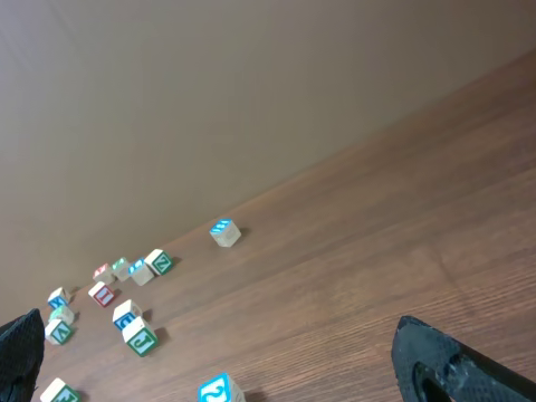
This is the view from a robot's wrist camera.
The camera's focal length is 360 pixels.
If you cut the photo vertically between the pale block at (126,312) and the pale cube at (226,233), would the pale cube at (226,233) be on the left-hand piece?
Options: yes | no
no
For someone looking through this camera's viewfinder, is the pale block at (126,312) on their left or right?
Options: right | left
left
